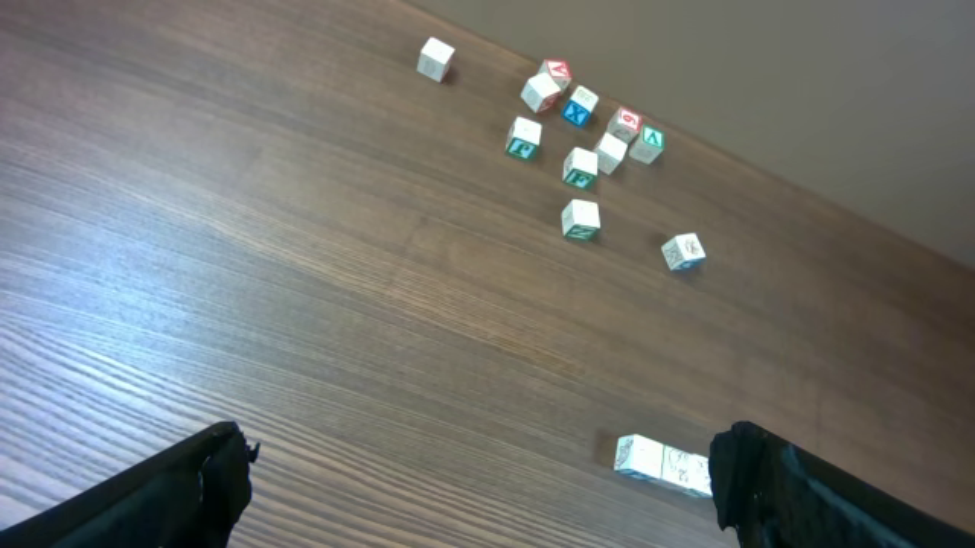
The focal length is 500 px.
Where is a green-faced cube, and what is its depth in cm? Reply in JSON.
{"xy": [581, 213], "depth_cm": 52.2}
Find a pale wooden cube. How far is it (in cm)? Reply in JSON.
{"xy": [681, 250], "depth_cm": 54.6}
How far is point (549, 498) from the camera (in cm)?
42.0
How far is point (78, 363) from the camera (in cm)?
35.7
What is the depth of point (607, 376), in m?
0.484
